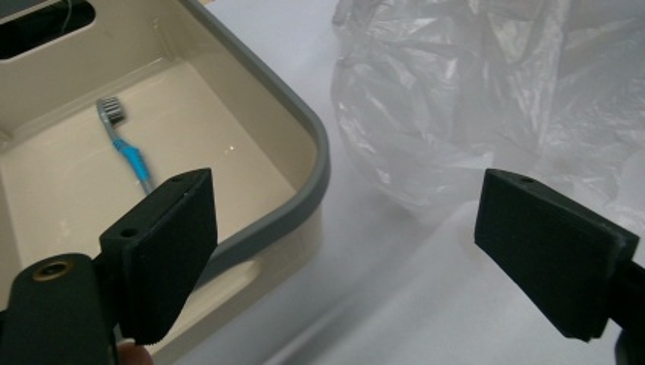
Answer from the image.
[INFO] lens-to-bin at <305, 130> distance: 156 mm
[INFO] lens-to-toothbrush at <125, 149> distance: 243 mm
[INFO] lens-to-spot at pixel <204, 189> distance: 93 mm
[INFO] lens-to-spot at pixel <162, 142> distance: 262 mm
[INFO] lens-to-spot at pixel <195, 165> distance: 248 mm
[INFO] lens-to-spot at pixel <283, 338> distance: 185 mm
